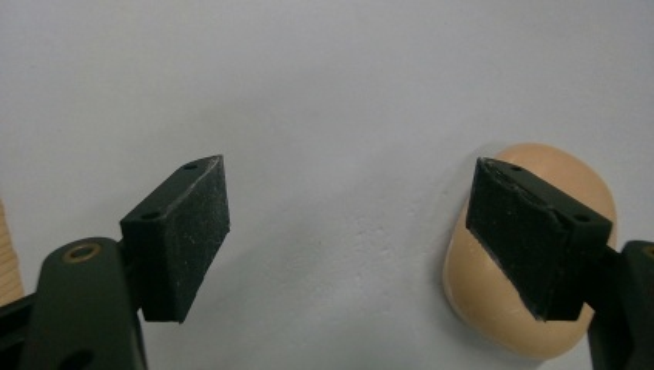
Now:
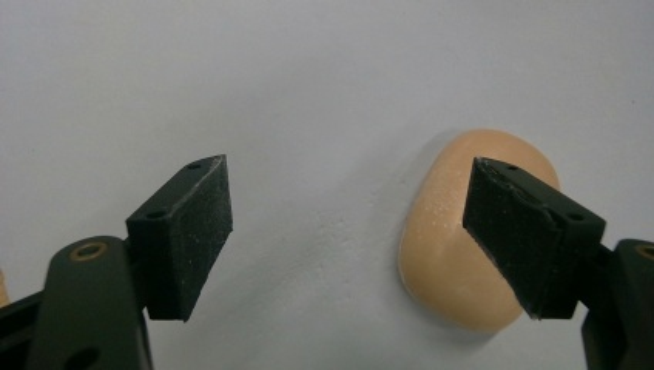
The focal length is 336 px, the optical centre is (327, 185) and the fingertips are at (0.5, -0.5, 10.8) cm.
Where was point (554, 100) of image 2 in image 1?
[598, 120]
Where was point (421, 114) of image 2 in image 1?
[462, 125]
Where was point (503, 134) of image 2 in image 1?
[552, 150]
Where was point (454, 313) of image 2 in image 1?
[507, 336]
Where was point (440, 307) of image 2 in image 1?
[492, 328]
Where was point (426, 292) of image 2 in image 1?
[477, 310]
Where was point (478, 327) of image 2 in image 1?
[532, 353]
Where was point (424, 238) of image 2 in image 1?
[475, 251]
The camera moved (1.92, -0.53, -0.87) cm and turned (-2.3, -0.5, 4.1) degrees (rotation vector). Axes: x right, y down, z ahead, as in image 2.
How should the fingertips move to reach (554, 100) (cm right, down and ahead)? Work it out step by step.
Match in image 1: (598, 120)
Lens distortion: small
Without the rotation = (598, 120) rotated by (2.3, 0.5, -4.1) degrees = (600, 86)
Shift in x = 600 - 554 = 46 px
Pixels from centre = 600 - 327 = 273 px
Depth = (focal length * move right - pixels from centre * move ahead) / shift = (336 * 1.92 - 273 * (-0.87)) / 46 = (645.12 - (-237.51)) / 46 = 882.63 / 46 = 19.2 cm
Right of the camera = (x - centre x) * depth / focal length = (554 - 327) * 19.2 / 336 = 13.0 cm
Down from the camera = (y - centre y) * depth / focal length = (100 - 185) * 19.2 / 336 = -4.9 cm
From the fingertips = (right, down, depth) - fingertips = (13.0, -4.9, 19.2) - (0.5, -0.5, 10.8) = (12.5, -4.4, 8.4) cm
Is that point where the fingertips would close? no
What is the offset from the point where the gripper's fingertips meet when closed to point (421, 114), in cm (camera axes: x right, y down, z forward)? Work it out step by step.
Match in image 1: (462, 125)
Lens distortion: small
Without the rotation = (462, 125) rotated by (2.3, 0.5, -4.1) degrees = (461, 101)
Shift in x = 461 - 421 = 40 px
Pixels from centre = 461 - 327 = 134 px
Depth = (focal length * move right - pixels from centre * move ahead) / shift = (336 * 1.92 - 134 * (-0.87)) / 40 = (645.12 - (-116.58)) / 40 = 761.7 / 40 = 19.0 cm
Right of the camera = (x - centre x) * depth / focal length = (421 - 327) * 19.0 / 336 = 5.3 cm
Down from the camera = (y - centre y) * depth / focal length = (114 - 185) * 19.0 / 336 = -4.0 cm
From the fingertips = (right, down, depth) - fingertips = (5.3, -4.0, 19.0) - (0.5, -0.5, 10.8) = (4.8, -3.5, 8.2) cm
Is that point where the fingertips would close? no
